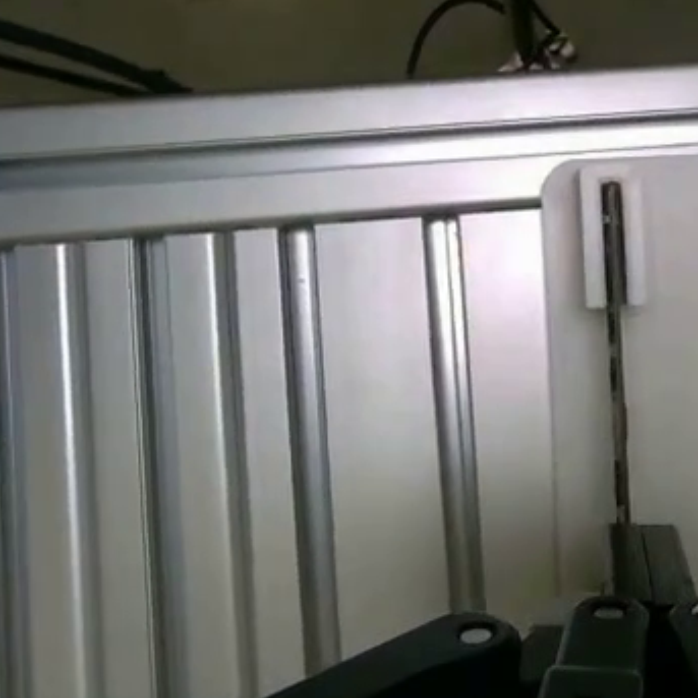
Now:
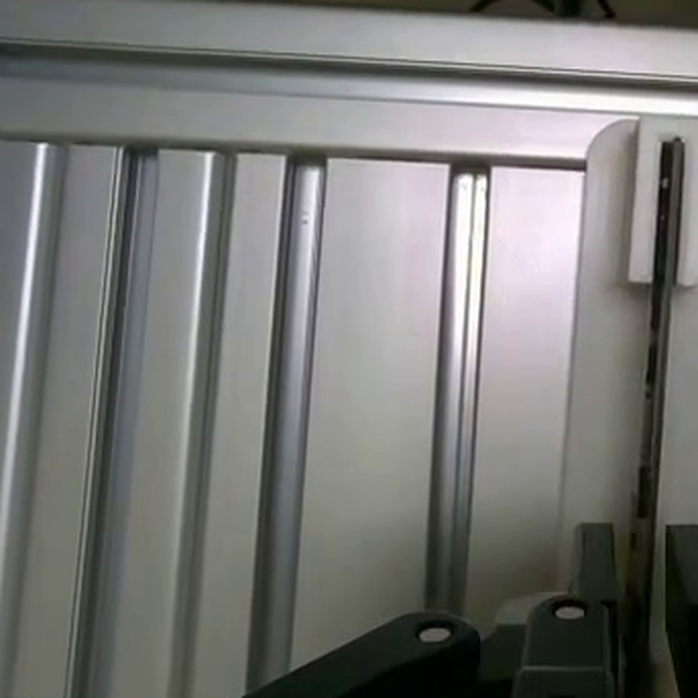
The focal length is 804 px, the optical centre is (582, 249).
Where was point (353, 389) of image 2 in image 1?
[362, 424]
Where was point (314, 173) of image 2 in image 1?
[304, 238]
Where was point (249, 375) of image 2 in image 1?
[270, 423]
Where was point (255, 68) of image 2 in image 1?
[238, 152]
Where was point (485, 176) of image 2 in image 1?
[454, 220]
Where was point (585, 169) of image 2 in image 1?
[540, 207]
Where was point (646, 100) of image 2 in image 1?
[588, 135]
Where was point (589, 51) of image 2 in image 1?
[531, 101]
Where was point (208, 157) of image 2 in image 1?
[208, 237]
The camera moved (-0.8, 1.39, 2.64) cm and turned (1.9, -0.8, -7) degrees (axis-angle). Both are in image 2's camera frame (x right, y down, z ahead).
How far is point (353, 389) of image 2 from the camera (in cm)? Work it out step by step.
Same point in image 1: (362, 424)
Lens distortion: small
Corrected for the turn = (362, 424) rotated by (-1.9, 0.8, 7) degrees = (351, 424)
Parallax in y = 424 - 389 = 35 px
Pixels from centre = 424 - 249 = 175 px
Depth = (focal length · move down - pixels from centre · move ahead) / parallax = (804 · 1.39 - 175 · 2.64) / 35 = (1117.56 - 462) / 35 = 655.56 / 35 = 18.7 cm
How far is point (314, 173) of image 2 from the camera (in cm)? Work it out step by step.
Same point in image 1: (304, 238)
Lens distortion: small
Corrected for the turn = (304, 238) rotated by (-1.9, 0.8, 7) degrees = (318, 232)
Parallax in y = 232 - 173 = 59 px
Pixels from centre = 232 - 249 = -17 px
Depth = (focal length · move down - pixels from centre · move ahead) / parallax = (804 · 1.39 - (-17) · 2.64) / 59 = (1117.56 - (-44.88)) / 59 = 1162.44 / 59 = 19.7 cm
